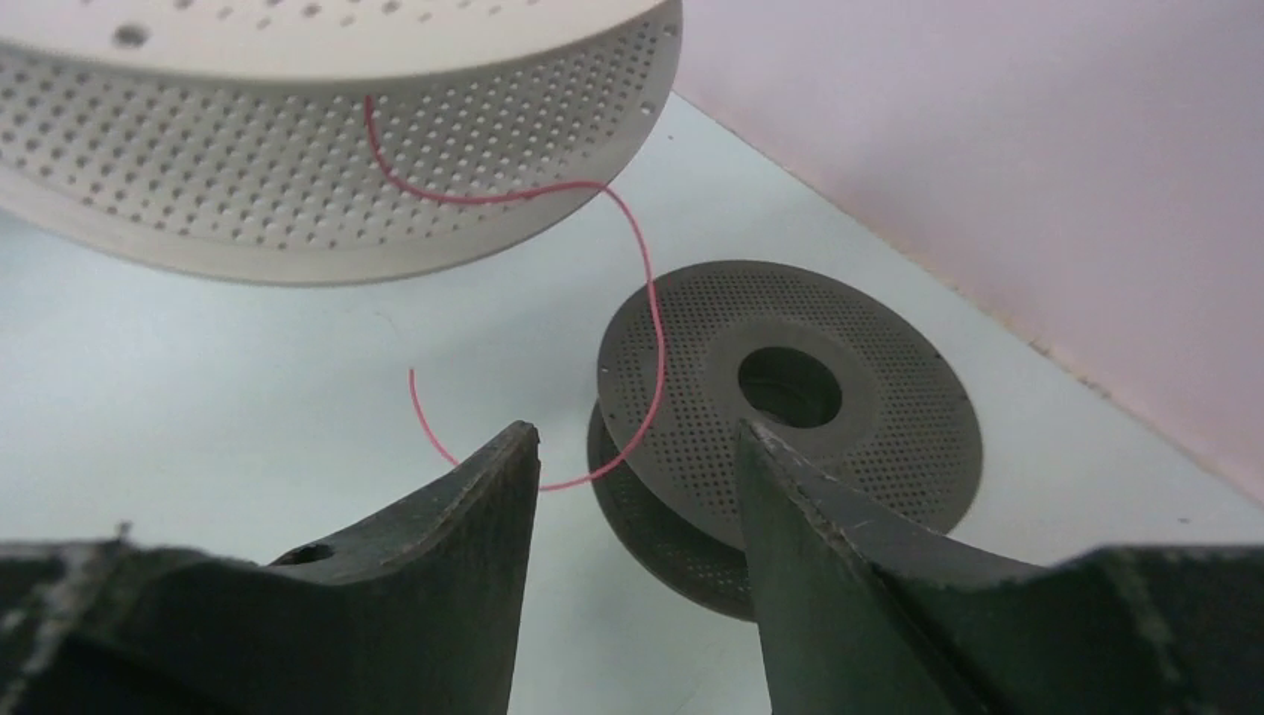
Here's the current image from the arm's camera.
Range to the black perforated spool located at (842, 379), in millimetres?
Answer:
335 millimeters
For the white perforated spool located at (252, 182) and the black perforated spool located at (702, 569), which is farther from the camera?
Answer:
the black perforated spool
